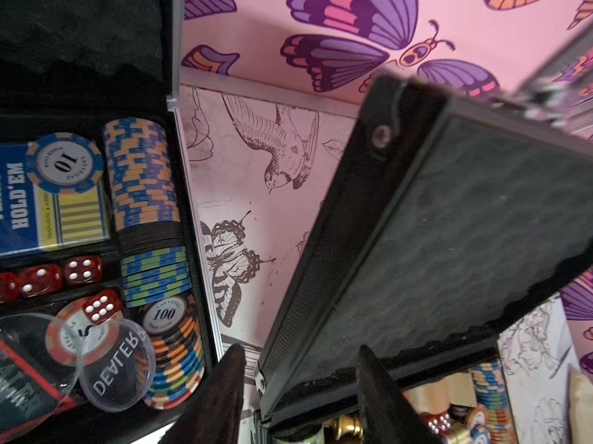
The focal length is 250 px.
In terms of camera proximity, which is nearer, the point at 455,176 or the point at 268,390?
the point at 455,176

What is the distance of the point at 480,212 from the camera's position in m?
0.104

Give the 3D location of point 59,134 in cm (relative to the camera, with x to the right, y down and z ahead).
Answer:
(-15.3, -5.3, 16.4)

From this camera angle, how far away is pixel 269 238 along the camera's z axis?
237 mm

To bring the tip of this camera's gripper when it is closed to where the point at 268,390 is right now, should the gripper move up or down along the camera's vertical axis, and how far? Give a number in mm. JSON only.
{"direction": "down", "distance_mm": 51}

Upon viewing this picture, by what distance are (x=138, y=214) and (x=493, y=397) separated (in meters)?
0.372

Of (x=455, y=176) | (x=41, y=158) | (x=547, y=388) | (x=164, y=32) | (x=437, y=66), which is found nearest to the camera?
(x=455, y=176)

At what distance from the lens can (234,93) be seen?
0.257m

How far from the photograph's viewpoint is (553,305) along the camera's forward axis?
0.431 m

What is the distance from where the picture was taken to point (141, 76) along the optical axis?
0.560 ft

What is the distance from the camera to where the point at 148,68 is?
165 millimetres

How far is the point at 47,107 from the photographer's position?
0.155 meters

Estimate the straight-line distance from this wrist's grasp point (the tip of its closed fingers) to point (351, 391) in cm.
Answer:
14.0

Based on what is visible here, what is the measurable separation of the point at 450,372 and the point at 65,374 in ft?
1.014

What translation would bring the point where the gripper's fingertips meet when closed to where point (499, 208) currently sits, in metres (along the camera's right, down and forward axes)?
(0.088, -0.054, 0.012)

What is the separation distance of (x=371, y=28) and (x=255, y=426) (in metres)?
0.336

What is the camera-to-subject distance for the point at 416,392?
0.228m

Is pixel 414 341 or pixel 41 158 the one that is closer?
pixel 41 158

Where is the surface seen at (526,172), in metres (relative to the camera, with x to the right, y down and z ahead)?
(0.090, -0.018, 0.095)

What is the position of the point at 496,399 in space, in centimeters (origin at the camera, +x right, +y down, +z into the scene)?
(21.3, 17.6, 26.2)

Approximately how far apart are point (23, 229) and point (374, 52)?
32.4 cm

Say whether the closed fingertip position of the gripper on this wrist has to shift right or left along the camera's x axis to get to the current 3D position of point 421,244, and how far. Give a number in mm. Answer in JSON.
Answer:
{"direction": "right", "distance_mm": 52}

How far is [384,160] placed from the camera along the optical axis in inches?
2.94

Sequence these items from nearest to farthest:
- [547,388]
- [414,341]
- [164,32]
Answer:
1. [164,32]
2. [414,341]
3. [547,388]

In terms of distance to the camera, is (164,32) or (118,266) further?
(118,266)

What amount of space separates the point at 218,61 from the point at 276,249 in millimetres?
188

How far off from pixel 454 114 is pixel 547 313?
554 mm
